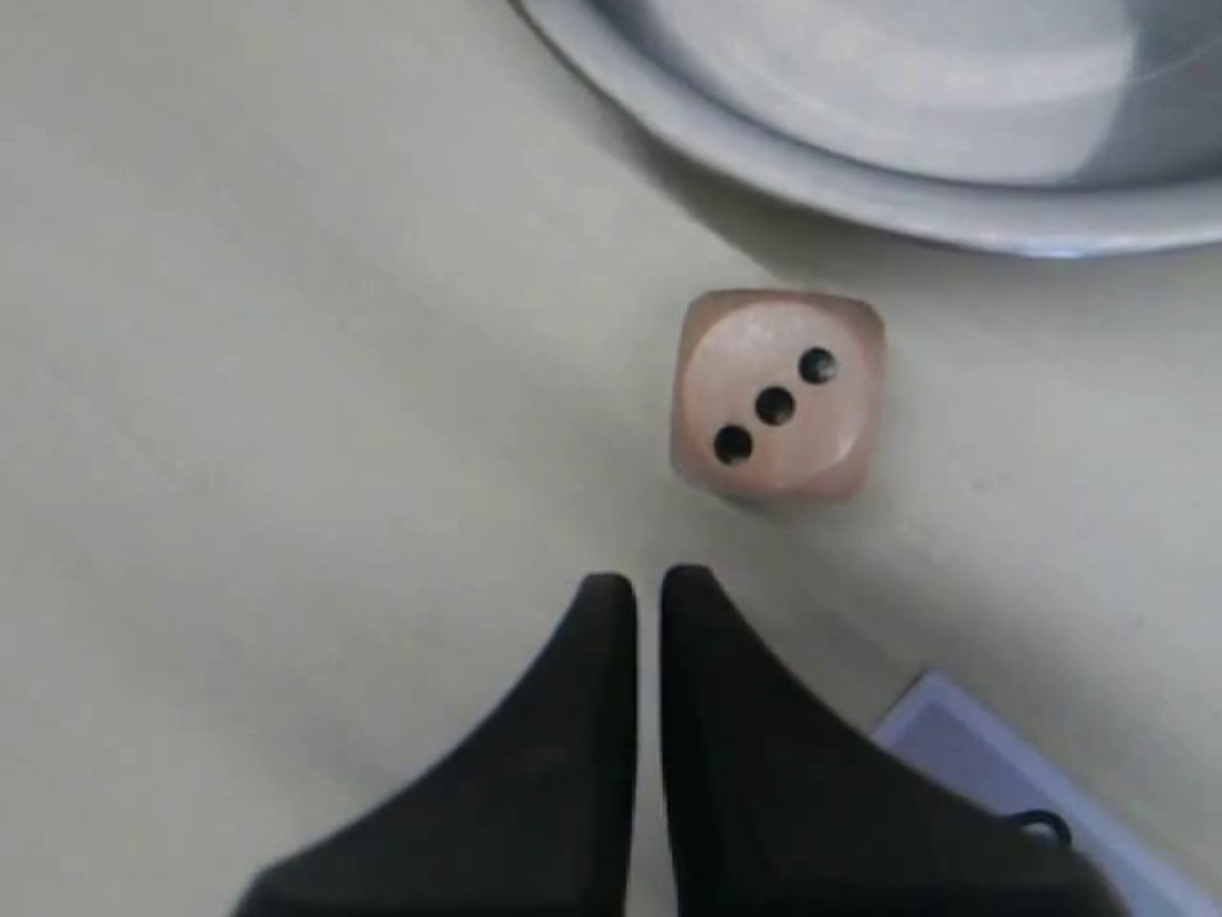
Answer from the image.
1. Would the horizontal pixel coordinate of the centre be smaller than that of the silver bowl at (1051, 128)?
yes
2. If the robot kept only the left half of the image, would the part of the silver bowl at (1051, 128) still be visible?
no
